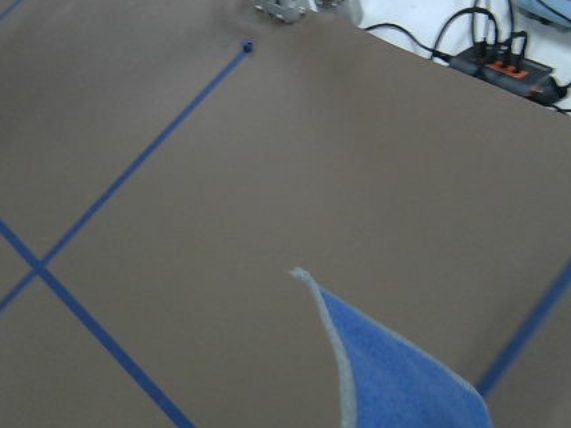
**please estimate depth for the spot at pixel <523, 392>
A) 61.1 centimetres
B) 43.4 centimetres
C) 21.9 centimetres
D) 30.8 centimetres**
B

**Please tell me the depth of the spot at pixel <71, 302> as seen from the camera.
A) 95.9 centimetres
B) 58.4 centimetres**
B

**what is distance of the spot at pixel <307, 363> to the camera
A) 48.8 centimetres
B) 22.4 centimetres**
A

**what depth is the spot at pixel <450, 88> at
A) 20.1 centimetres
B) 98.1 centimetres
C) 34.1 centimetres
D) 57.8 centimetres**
D

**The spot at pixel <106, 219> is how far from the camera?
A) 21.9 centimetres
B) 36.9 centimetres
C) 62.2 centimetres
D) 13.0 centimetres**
C

